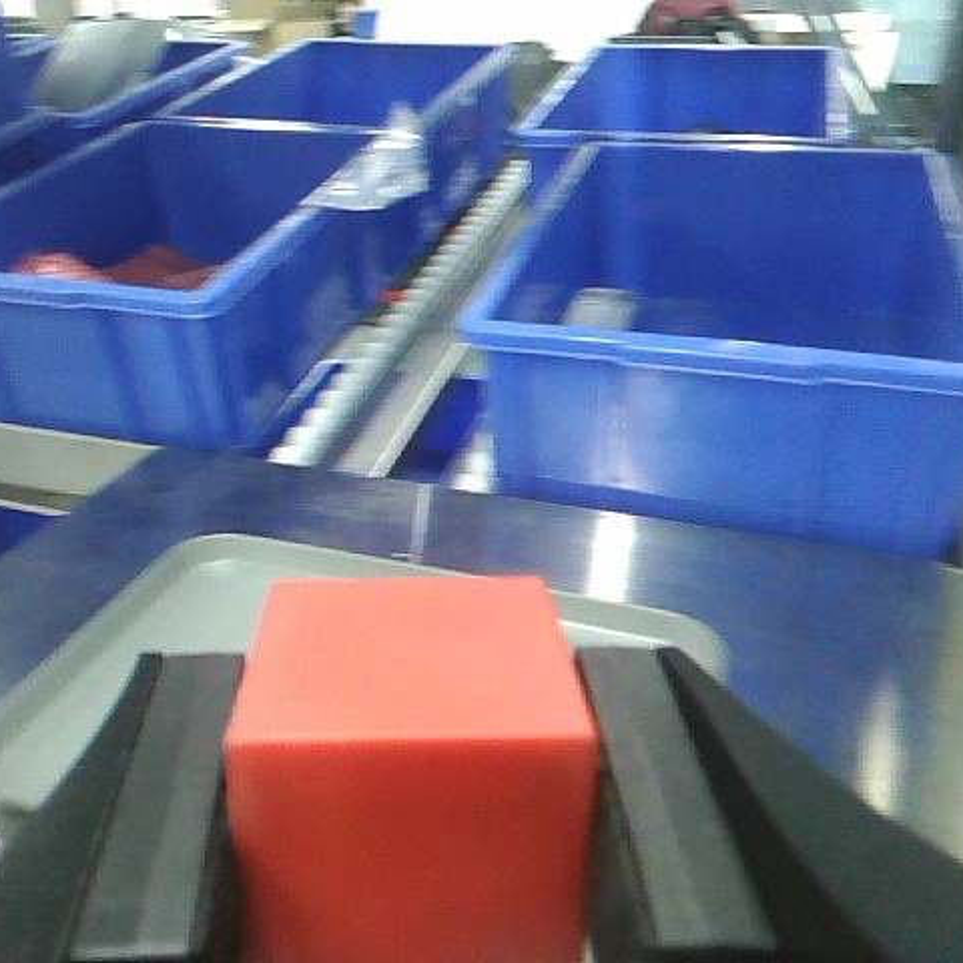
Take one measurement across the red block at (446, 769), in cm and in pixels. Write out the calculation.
True size ≈ 3.5 cm
Edges: (225, 769), (600, 769)
Size in pixels = 600 - 225 = 375 px
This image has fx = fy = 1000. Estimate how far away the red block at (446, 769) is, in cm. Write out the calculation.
Depth = focal length × true size / size in pixels = 1000 × 3.5 / 375 = 9.3 cm
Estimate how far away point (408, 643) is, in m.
0.10
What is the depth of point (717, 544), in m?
0.69
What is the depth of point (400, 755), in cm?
9.0
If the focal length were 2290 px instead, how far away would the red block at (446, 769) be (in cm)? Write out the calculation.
Depth = focal length × true size / size in pixels = 2290 × 3.5 / 375 = 21.4 cm
